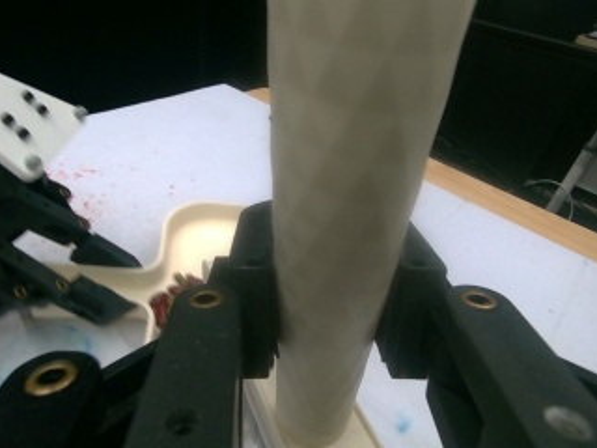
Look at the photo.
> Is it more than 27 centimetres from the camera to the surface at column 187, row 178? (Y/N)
Y
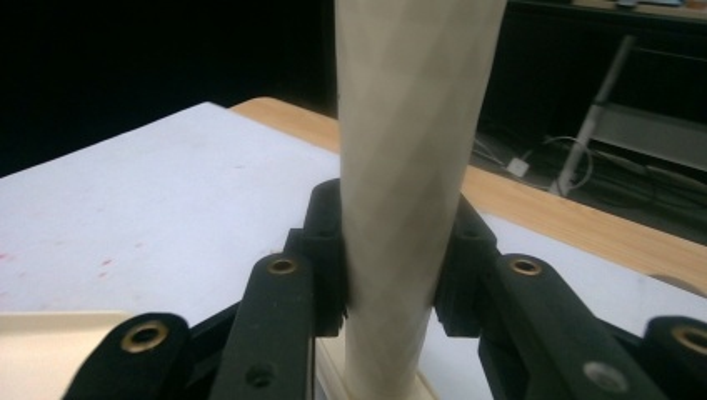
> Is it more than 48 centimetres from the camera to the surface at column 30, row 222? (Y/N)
N
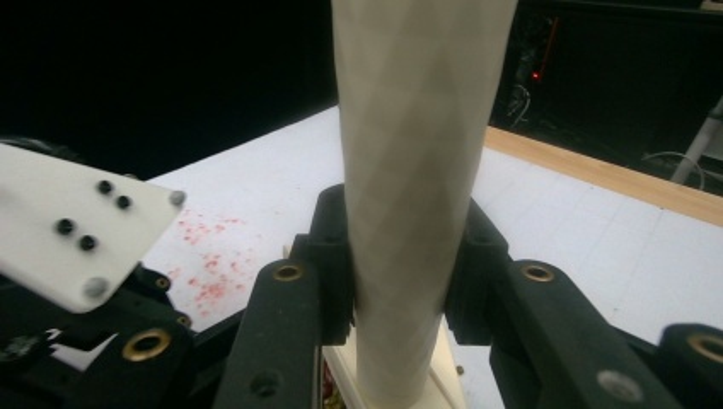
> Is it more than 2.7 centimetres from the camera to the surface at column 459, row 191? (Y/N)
Y
